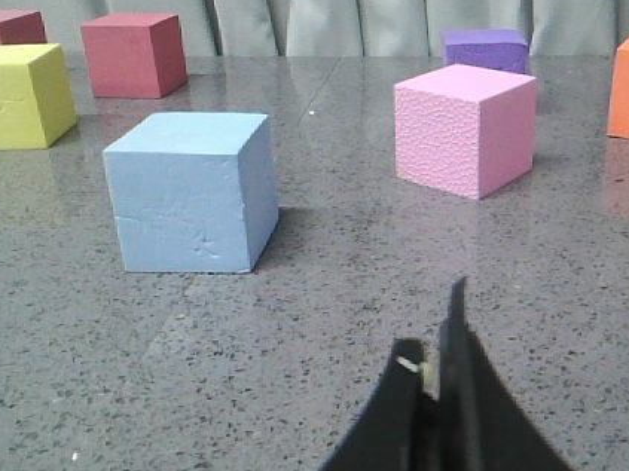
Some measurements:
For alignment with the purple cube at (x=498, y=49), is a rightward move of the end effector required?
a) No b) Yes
b
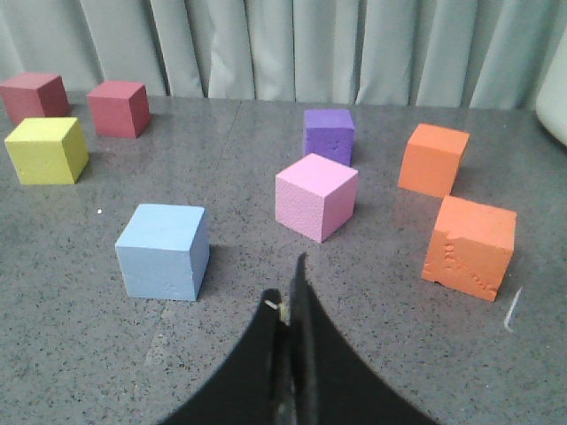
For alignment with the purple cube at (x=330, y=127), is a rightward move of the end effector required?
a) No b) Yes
b
